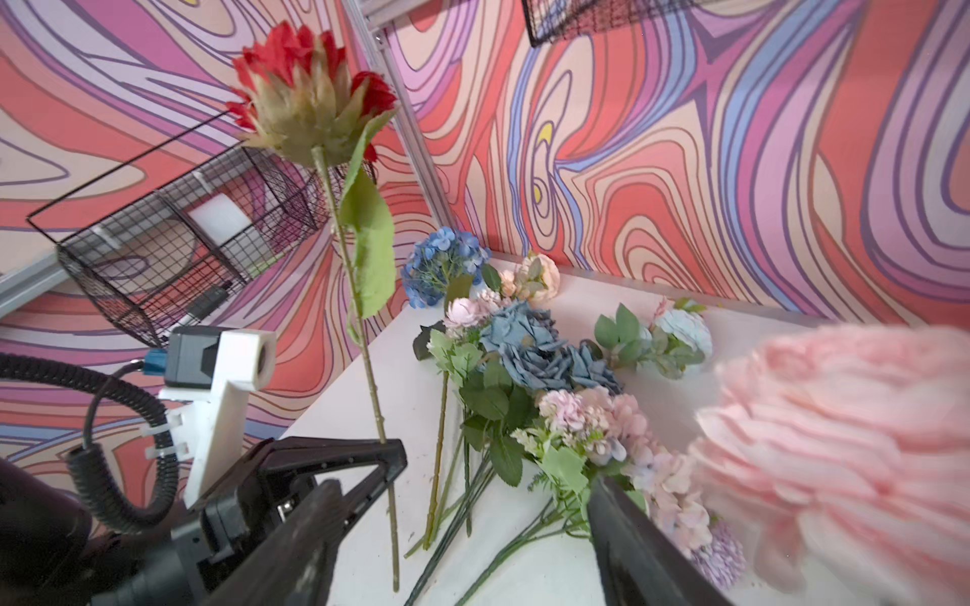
Query: How would the fingertips need to move, in mm along the camera axes x right, y down, z forward, to reach the pink bloom? Give x, y, z.
Result: (86, -20, -18)
Query: what's the x/y/z offset of the red flower from the fingertips in mm? camera axes: x right, y down, z forward
Result: (-74, -146, 68)
